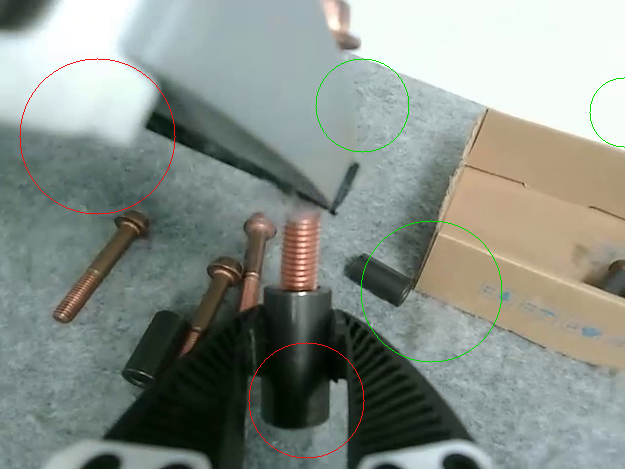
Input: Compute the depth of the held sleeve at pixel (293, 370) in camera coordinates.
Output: Close to 11.5 centimetres.
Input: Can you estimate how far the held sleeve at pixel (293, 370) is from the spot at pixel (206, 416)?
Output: Around 3.6 centimetres.
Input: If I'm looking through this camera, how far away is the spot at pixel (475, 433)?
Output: About 20.8 centimetres from the camera.
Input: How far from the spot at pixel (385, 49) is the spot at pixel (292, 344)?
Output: approx 42.5 centimetres
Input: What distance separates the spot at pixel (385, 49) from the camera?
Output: 46.8 centimetres or so.
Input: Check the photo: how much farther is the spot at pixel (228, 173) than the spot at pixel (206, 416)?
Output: Around 23.8 centimetres deeper.
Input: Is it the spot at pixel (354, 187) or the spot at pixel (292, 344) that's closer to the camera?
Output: The nearer one is the spot at pixel (292, 344).
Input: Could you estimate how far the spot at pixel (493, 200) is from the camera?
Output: I'd say 33.4 centimetres.
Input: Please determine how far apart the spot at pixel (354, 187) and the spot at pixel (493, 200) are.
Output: Roughly 10.6 centimetres in a straight line.
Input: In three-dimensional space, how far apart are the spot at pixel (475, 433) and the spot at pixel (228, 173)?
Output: Best guess: 22.6 centimetres.
